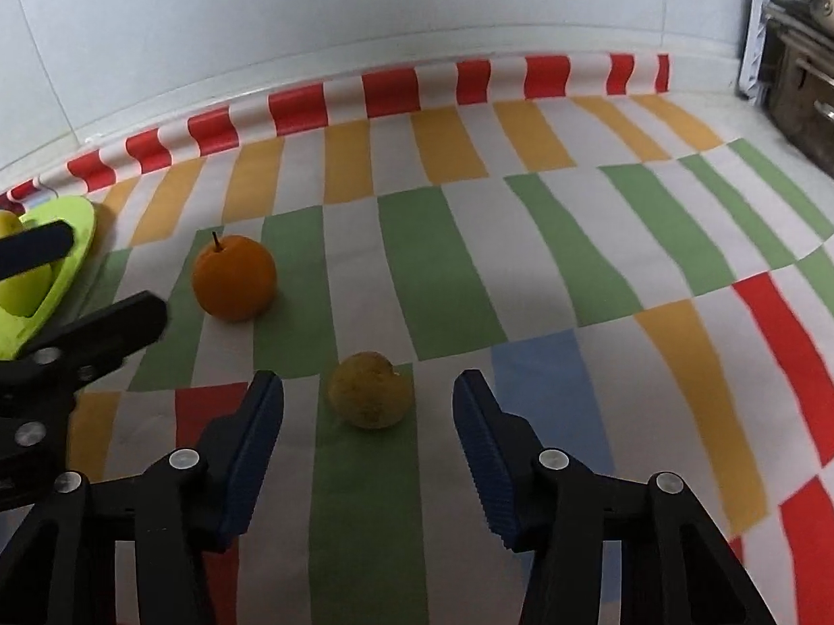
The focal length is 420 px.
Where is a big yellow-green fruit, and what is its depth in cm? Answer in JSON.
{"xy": [370, 395], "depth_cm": 13.3}
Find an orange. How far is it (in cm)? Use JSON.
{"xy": [235, 268], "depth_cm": 17.6}
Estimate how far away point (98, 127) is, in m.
0.314
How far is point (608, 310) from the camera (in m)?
0.161
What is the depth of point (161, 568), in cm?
4.5
